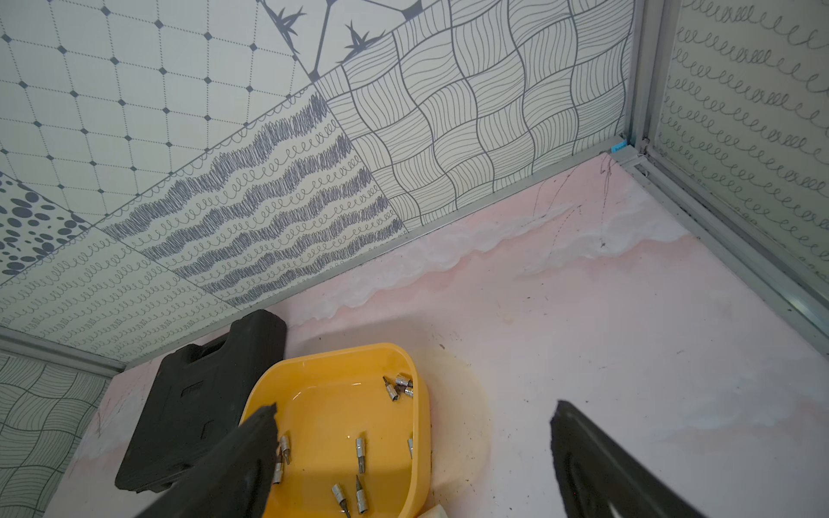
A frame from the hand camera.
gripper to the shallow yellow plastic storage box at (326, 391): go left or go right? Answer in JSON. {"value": "left"}
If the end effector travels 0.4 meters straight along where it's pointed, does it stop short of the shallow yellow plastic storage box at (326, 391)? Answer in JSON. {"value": false}
